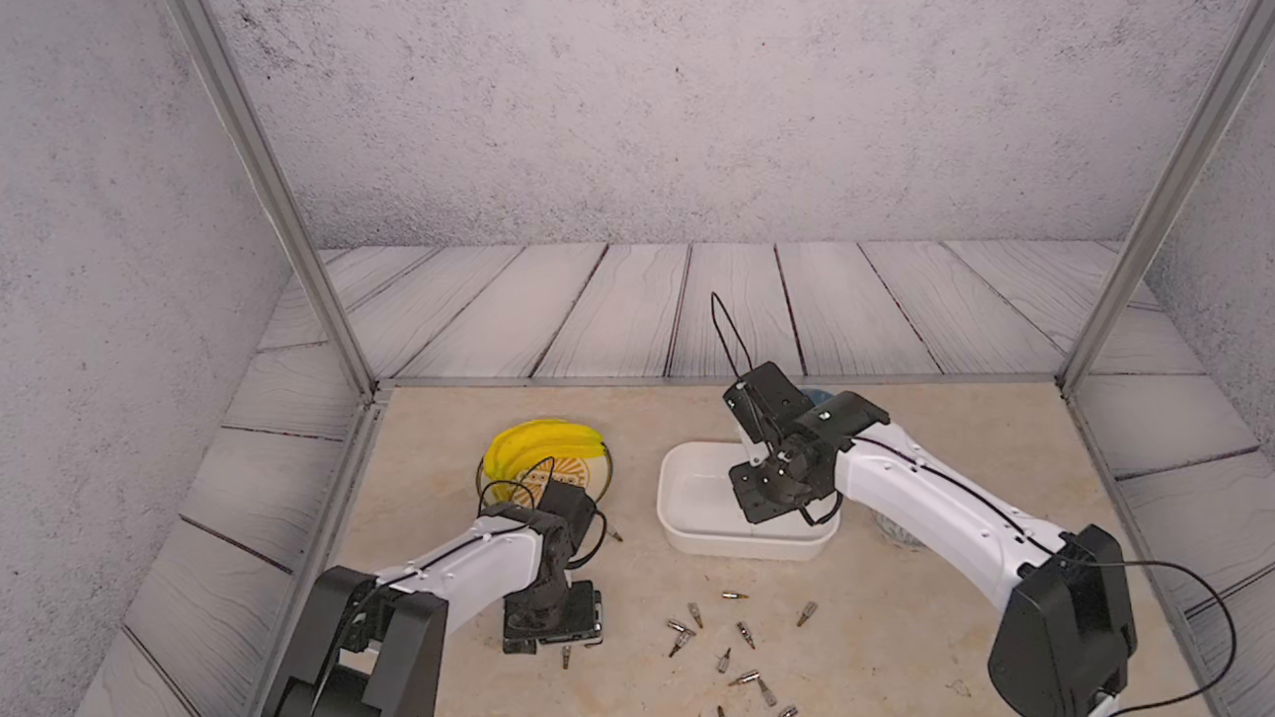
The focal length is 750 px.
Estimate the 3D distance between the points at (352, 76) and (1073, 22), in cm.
84.6
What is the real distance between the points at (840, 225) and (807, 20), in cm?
28.4
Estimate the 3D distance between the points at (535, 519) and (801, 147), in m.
0.60
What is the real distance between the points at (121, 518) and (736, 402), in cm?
60.9
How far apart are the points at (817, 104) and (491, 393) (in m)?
0.66
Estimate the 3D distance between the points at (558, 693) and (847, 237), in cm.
73.0
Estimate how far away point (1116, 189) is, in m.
1.01
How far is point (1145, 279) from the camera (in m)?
1.08
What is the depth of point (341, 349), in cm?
118.2
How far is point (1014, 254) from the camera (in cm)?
109.6
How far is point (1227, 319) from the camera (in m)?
0.93
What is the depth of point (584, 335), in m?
1.20
